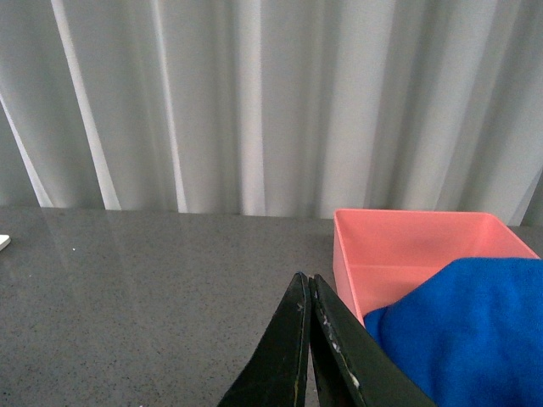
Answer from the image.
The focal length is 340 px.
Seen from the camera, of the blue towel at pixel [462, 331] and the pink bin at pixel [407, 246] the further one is the pink bin.
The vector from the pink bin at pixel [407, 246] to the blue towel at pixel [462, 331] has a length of 8.1 in.
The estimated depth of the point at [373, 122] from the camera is 23.3 in.
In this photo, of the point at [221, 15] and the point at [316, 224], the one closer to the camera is the point at [221, 15].
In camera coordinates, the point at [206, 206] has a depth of 28.4 in.
